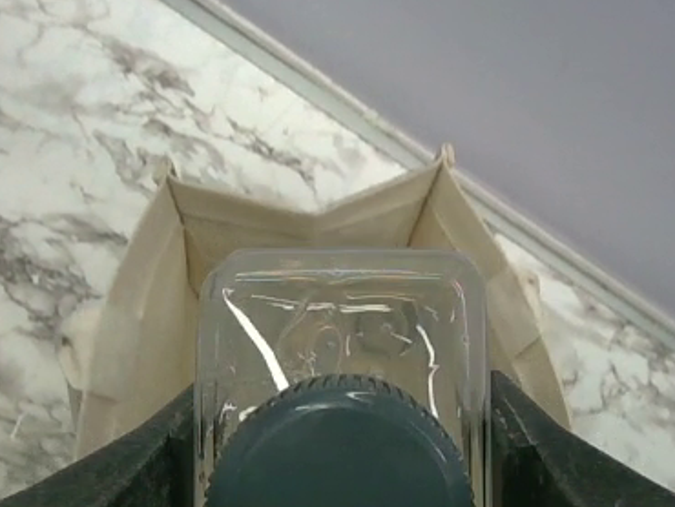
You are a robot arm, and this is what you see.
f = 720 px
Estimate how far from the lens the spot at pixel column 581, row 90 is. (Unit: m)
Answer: Seen from the camera, the spot at pixel column 581, row 90 lies at a depth of 0.590 metres.
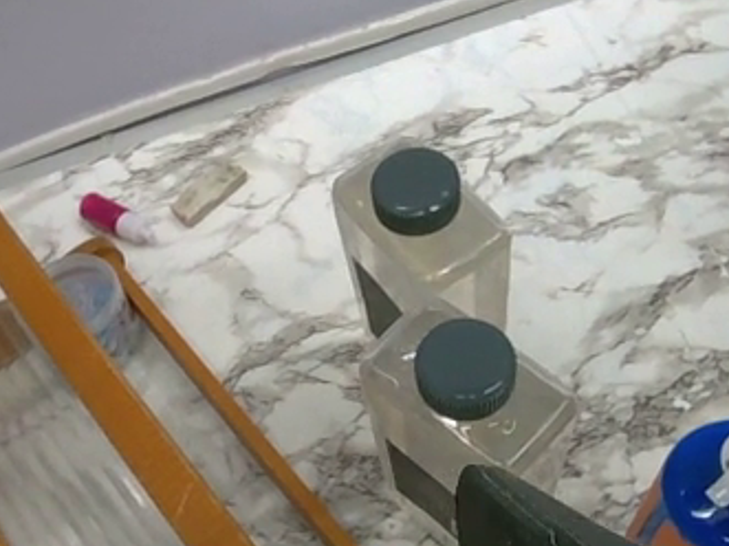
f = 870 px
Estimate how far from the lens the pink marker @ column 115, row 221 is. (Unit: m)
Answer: Seen from the camera, the pink marker @ column 115, row 221 lies at a depth of 0.577 metres.
